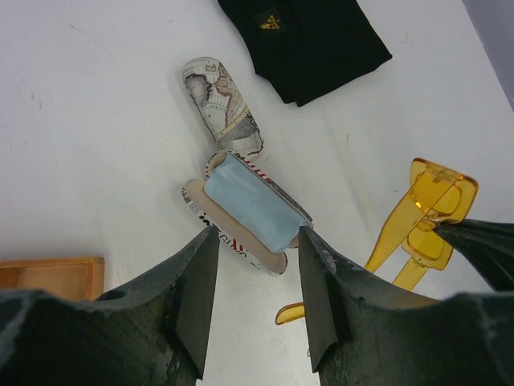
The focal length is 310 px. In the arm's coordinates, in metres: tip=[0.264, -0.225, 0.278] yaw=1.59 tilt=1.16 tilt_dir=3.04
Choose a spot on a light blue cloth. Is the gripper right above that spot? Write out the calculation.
Light blue cloth: at (233, 185)
Going straight down, the gripper lands at: (207, 260)
Error right in the picture ~ 0.026 m
Error up in the picture ~ 0.092 m
Picture right, in the arm's axes = (cos(yaw), sin(yaw)) = (cos(1.59), sin(1.59)) = (-0.019, 1.000)
Picture up, in the arm's axes = (-sin(yaw), cos(yaw)) = (-1.000, -0.019)
Move = error right * picture right + error up * picture up = 0.026 * (-0.019, 1.000) + 0.092 * (-1.000, -0.019) = (-0.092, 0.024) m
Goal = tip + move = (0.264, -0.225) + (-0.092, 0.024) = (0.172, -0.201) m
Length of the move = sqrt((-0.092)**2 + 0.024**2) = 0.095 m
Lined up (within 0.02 m)? 0.095 >= 0.02, so no
